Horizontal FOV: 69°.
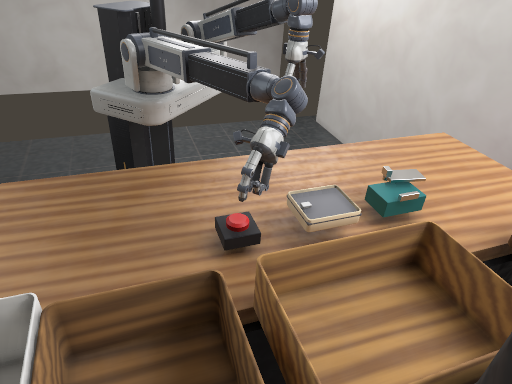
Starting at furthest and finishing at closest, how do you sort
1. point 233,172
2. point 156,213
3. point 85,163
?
point 85,163 > point 233,172 > point 156,213

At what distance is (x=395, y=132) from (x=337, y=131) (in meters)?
0.831

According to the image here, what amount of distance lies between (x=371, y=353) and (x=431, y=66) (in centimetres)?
228.8

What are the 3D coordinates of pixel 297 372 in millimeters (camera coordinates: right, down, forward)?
(63, 273, 562)

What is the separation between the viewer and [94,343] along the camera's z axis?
0.641 meters

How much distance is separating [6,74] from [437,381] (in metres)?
4.851

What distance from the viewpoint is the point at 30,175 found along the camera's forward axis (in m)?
2.784

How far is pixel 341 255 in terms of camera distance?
2.547ft

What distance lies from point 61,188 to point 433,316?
40.03 inches

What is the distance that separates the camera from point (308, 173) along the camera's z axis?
4.055ft

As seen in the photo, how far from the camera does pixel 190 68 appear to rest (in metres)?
1.027

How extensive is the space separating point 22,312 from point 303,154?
99.2cm

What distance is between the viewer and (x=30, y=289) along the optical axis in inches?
30.25

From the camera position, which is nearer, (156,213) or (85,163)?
(156,213)

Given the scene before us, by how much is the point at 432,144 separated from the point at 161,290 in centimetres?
127.0

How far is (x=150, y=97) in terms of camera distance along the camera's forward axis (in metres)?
1.234

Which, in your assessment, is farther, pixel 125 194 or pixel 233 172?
pixel 233 172

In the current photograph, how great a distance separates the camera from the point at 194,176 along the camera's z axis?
1179mm

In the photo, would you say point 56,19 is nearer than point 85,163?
No

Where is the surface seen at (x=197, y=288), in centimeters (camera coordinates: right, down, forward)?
(-10.3, 17.0, 65.4)

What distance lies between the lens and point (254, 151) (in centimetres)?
74.0

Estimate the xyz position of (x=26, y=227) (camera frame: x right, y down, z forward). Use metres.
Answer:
(-0.574, 0.089, 0.929)

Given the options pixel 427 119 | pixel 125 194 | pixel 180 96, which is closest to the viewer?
pixel 125 194
